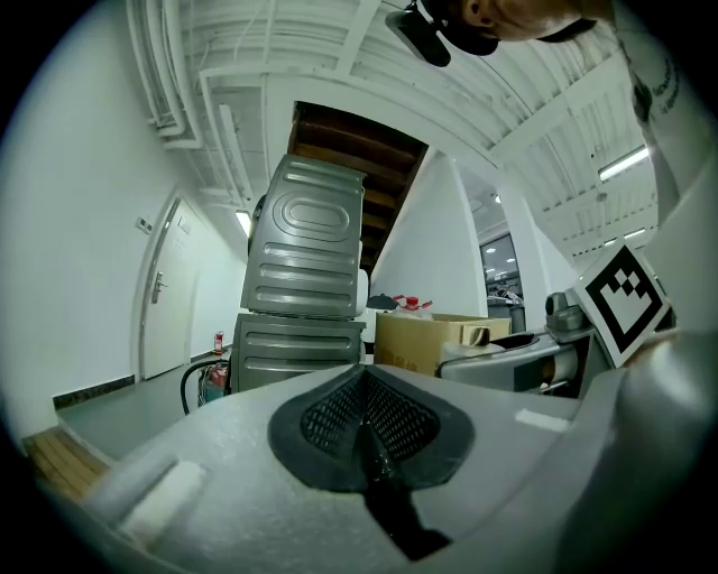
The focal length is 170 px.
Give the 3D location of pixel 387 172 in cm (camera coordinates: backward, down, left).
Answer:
(-148.9, -109.1, -26.8)

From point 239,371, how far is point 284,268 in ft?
1.42

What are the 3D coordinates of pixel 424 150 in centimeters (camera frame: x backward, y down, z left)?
(-131.4, -125.3, -60.9)

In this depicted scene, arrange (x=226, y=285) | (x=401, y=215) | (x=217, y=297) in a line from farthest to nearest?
(x=226, y=285) → (x=217, y=297) → (x=401, y=215)

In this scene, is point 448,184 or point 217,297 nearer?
point 448,184

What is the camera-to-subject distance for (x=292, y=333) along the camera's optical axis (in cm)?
60.2

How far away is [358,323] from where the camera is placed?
2.294ft

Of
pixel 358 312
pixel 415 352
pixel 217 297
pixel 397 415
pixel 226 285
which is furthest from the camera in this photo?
pixel 226 285

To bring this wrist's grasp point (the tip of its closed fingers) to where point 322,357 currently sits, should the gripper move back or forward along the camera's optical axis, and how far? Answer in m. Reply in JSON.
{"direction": "forward", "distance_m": 0.513}

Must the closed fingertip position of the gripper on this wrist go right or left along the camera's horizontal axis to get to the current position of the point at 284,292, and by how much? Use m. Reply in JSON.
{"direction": "left", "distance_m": 0.301}

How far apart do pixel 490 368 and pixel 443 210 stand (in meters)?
1.50

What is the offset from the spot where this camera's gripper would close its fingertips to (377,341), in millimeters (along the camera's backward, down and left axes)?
(-856, 297, -93)

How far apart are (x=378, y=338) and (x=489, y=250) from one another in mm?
7335

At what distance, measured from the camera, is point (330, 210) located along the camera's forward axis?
0.75 meters

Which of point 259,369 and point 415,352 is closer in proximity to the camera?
point 259,369

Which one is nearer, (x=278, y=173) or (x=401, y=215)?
(x=278, y=173)

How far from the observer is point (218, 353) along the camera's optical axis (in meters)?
2.42

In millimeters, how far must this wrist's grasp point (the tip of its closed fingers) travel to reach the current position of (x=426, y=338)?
577

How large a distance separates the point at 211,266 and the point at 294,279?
273.1 centimetres

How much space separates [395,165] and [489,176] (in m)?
1.02

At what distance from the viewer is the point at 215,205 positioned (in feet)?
5.96

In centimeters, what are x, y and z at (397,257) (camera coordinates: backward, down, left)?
(-196.1, -29.6, -44.0)

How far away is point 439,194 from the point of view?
1.35m

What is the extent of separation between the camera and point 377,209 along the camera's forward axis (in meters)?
1.75

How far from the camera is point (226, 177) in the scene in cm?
146.7

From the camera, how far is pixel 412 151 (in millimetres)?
1361

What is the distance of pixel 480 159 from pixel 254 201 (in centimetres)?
282.2
